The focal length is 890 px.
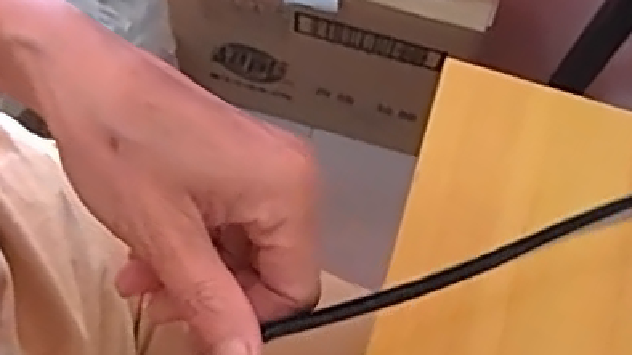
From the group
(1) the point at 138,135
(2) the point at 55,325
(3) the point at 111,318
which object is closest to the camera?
(1) the point at 138,135

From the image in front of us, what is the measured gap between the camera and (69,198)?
17.71 inches

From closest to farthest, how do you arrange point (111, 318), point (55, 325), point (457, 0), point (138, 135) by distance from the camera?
point (138, 135) → point (55, 325) → point (111, 318) → point (457, 0)

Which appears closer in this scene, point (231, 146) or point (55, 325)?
point (231, 146)

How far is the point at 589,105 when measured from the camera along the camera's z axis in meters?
0.453

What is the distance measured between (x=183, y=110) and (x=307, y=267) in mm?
62

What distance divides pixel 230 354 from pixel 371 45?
55.2 cm

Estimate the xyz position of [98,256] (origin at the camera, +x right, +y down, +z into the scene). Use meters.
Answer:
(-0.112, 0.040, 0.460)

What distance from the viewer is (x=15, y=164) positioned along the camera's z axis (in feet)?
1.433

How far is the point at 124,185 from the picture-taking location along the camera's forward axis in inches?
10.45

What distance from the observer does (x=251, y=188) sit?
268mm

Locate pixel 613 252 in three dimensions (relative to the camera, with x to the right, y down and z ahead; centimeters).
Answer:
(14.2, 3.6, 42.7)

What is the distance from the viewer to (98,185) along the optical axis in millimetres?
268

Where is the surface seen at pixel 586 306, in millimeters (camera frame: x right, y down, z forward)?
(127, 60, 420)

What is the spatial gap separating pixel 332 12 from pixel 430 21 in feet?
0.263

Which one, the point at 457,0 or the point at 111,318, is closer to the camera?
the point at 111,318

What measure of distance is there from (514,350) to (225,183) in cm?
20.9

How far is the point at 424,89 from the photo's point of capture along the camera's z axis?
87.8 centimetres

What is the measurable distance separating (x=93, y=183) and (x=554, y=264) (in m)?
0.243

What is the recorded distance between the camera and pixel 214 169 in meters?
0.267

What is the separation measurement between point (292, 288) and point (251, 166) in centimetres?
4.2

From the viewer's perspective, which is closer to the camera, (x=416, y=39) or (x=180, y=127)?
(x=180, y=127)

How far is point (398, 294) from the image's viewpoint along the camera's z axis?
292mm
